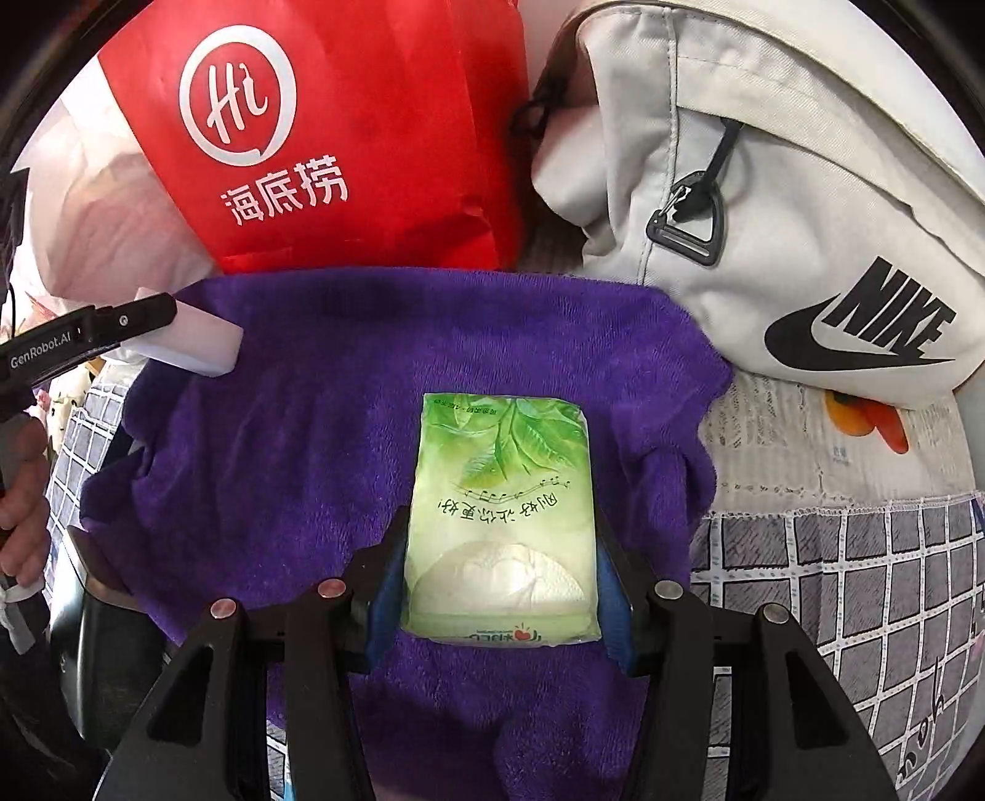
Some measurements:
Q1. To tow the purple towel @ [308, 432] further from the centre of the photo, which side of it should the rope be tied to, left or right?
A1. left

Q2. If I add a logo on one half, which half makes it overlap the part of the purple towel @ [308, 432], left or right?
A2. left

